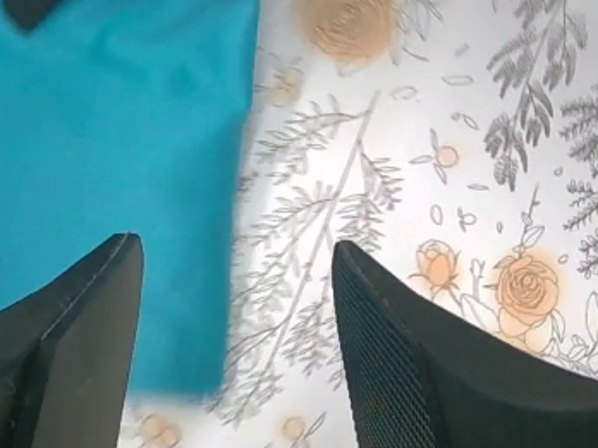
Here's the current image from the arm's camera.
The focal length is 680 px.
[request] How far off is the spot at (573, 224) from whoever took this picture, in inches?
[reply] It's 11.8 in away.
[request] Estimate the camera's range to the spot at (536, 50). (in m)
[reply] Approximately 0.304 m.
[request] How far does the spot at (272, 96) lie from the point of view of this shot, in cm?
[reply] 29.3 cm from the camera.
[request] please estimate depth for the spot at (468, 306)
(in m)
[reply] I'd say 0.295 m.
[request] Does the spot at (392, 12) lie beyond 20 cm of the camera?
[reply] Yep.
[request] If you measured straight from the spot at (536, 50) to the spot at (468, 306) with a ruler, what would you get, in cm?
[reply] Straight line: 11.7 cm.
